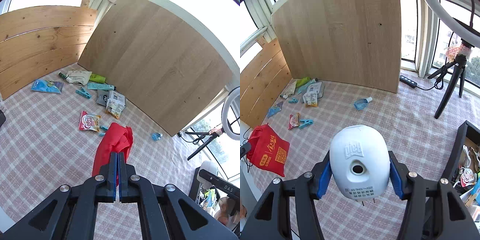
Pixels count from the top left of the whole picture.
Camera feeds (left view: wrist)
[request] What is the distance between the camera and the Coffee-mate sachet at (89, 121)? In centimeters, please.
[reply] 31.1 centimeters.
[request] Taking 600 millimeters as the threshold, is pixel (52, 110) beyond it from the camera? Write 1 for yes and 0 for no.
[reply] 0
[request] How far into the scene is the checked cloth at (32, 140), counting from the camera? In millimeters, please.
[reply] 210 millimeters.
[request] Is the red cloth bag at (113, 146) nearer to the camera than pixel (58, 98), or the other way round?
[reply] The red cloth bag at (113, 146).
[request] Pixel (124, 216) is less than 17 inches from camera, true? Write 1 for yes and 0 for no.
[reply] 1
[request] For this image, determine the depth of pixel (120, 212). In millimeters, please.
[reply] 210 millimeters.
